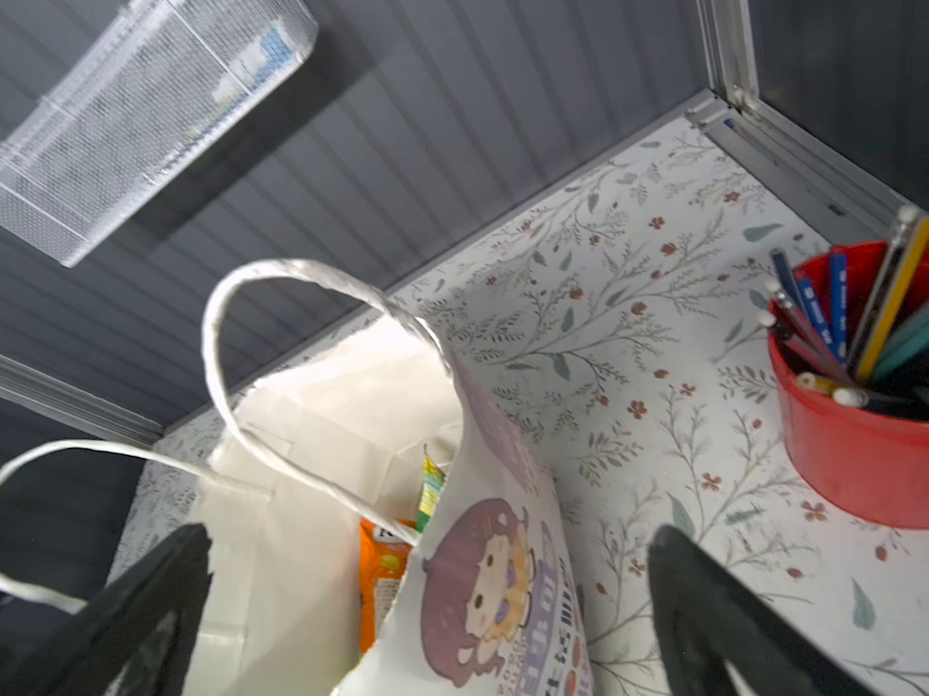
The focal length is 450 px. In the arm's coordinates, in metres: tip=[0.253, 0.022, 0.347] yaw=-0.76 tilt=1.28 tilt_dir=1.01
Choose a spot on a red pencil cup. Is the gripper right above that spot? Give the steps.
Red pencil cup: pixel (901, 457)
Spot straight below the gripper: (696, 678)
Error right in the picture ≈ 0.139 m
Error up in the picture ≈ 0.066 m
Picture right, in the arm's axes = (cos(yaw), sin(yaw)) = (cos(-0.76), sin(-0.76)) = (0.725, -0.689)
Picture up, in the arm's axes = (-sin(yaw), cos(yaw)) = (0.689, 0.725)
Move = error right * picture right + error up * picture up = 0.139 * (0.725, -0.689) + 0.066 * (0.689, 0.725) = (0.146, -0.048) m
New position = tip + move = (0.253, 0.022) + (0.146, -0.048) = (0.399, -0.026) m
Length of the move = sqrt(0.146^2 + (-0.048)^2) = 0.154 m
Lined up (within 0.02 m)? 0.154 >= 0.02, so no
